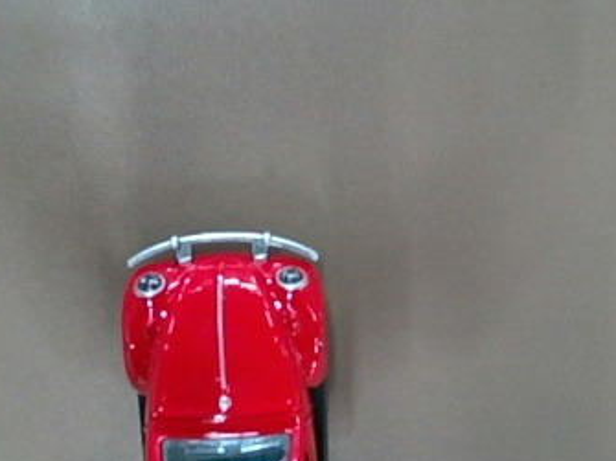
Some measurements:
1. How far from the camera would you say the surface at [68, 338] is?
6.6 inches
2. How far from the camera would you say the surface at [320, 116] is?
6.5 inches
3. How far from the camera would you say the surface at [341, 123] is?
6.6 inches
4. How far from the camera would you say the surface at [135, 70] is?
6.3 inches
